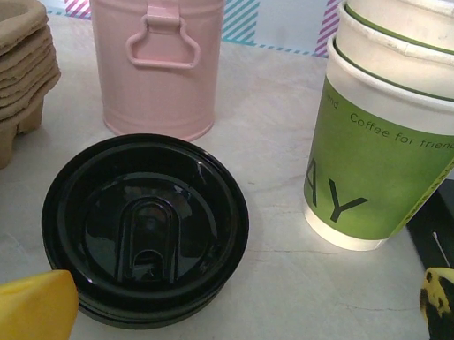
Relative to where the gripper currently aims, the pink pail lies 6 centimetres left and 4 centimetres up.
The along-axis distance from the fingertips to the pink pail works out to 16 centimetres.
